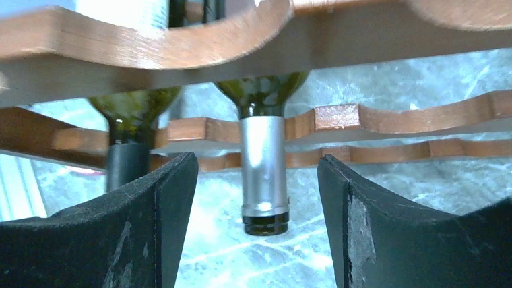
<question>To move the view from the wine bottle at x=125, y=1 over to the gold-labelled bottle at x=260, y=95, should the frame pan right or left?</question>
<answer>right</answer>
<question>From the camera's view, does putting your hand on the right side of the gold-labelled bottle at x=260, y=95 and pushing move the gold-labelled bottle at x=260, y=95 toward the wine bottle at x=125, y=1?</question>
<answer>yes</answer>
